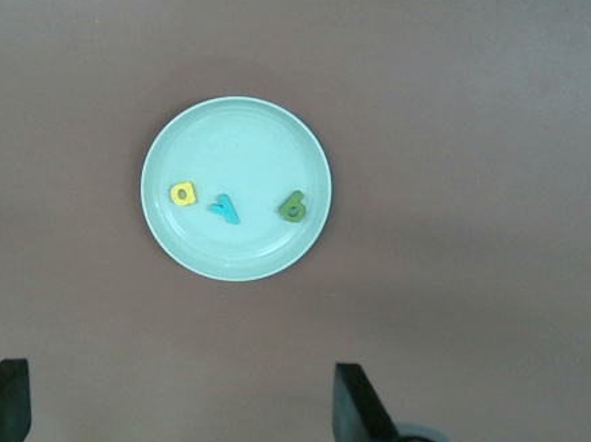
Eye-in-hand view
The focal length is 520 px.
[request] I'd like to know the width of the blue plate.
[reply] 0.198m
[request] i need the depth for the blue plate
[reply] 0.551m
